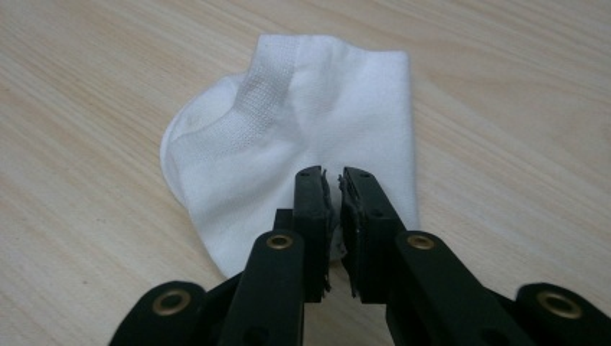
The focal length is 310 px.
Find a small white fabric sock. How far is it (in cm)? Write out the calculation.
Location: (314, 110)
Edge pixels: (165, 176), (410, 114)
Apparent size = √((410 − 165)² + (176 − 114)²) = 253 px
Physical size ≈ 9.3 cm
Distance from the camera = focal length × physical size ÷ apparent size = 310 × 9.3 ÷ 253 = 11.4 cm
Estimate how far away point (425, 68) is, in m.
0.142
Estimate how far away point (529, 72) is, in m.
0.142
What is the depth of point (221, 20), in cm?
15.2
